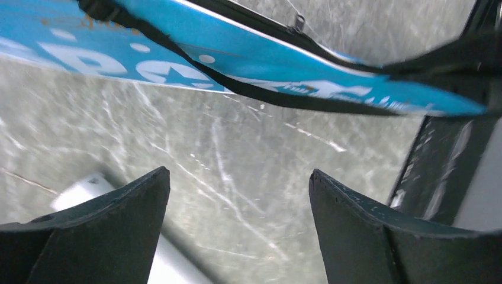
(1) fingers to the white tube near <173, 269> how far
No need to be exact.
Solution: approximately 0.26 meters
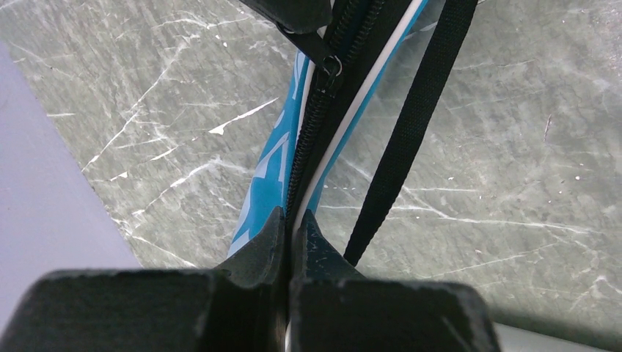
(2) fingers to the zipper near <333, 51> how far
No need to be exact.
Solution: approximately 0.08 meters
